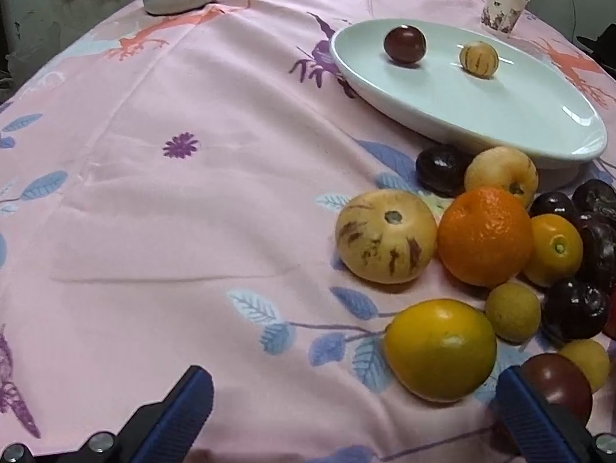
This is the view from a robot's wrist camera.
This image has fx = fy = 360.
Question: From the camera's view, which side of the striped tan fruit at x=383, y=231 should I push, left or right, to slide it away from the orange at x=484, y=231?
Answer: right

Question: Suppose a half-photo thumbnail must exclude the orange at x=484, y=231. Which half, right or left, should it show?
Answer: left

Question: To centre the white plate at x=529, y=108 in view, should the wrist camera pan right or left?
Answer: right

